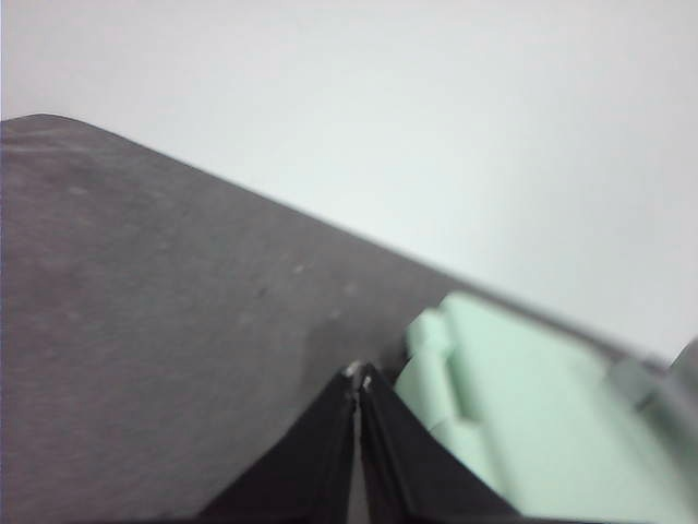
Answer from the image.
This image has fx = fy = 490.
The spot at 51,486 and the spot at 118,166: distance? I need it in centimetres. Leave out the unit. 45.5
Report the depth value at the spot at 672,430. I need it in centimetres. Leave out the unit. 34.0
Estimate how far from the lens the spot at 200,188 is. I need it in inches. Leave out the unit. 25.7
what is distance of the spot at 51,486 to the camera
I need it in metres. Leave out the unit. 0.237
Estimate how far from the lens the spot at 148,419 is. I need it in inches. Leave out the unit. 11.6
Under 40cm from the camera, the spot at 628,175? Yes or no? no
